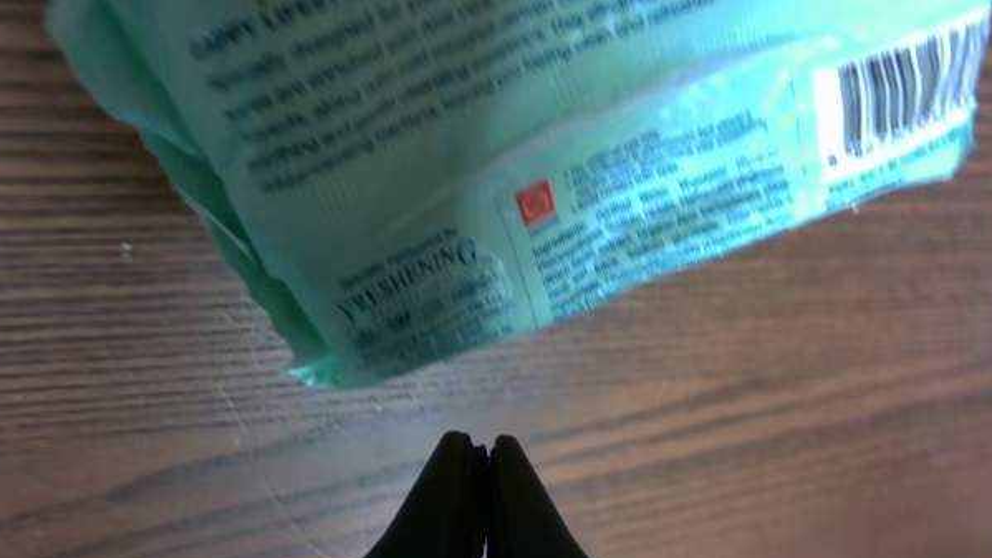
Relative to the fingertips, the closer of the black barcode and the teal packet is the teal packet.
